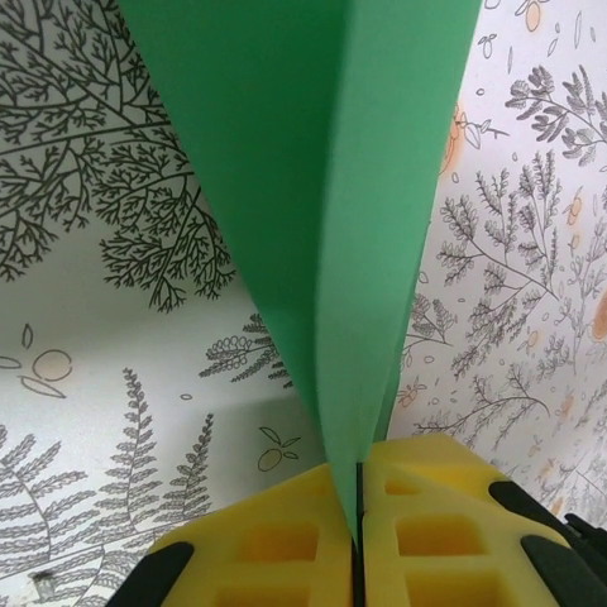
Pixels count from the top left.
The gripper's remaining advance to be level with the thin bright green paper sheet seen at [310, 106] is 2.4 centimetres.
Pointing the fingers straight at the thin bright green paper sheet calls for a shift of 0.8 centimetres to the left and 6.5 centimetres up.
